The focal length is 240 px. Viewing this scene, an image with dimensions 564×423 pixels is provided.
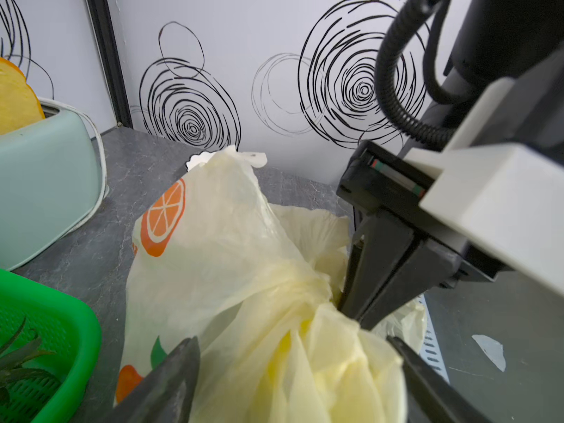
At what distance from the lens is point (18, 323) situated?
0.259m

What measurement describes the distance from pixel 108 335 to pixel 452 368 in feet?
1.658

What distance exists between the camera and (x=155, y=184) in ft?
1.819

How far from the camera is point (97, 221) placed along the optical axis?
44.8 cm

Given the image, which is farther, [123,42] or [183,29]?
[123,42]

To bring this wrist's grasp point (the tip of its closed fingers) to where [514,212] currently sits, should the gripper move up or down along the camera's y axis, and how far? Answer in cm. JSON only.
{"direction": "up", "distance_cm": 5.1}

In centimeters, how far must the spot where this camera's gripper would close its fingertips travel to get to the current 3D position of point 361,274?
5.4

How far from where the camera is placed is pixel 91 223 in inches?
17.49

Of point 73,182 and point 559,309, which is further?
point 559,309

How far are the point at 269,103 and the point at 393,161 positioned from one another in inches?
23.26

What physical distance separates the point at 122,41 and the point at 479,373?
1.025 m

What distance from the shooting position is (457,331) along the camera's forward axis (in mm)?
410

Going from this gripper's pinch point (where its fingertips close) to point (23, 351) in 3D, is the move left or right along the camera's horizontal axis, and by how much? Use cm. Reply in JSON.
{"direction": "left", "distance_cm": 25.0}

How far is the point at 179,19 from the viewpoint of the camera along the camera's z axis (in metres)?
0.588

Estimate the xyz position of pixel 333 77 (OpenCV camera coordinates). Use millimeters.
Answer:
(130, -314, 587)

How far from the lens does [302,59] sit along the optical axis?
579 mm

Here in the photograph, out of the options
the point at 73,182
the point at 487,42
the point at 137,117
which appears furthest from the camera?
the point at 137,117

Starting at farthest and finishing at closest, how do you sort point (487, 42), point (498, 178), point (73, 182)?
1. point (73, 182)
2. point (487, 42)
3. point (498, 178)

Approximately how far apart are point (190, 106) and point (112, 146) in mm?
227

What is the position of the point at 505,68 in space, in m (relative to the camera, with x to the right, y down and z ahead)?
(0.109, -0.065, 0.111)

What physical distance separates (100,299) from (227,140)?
51.5 centimetres

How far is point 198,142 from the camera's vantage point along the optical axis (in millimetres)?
762

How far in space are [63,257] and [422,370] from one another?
1.647 feet

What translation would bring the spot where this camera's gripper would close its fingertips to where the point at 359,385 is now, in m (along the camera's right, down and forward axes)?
(0.021, 0.000, -0.022)

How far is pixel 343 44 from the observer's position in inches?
21.57

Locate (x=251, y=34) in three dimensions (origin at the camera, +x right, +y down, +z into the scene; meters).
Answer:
(-0.071, -0.398, 0.573)
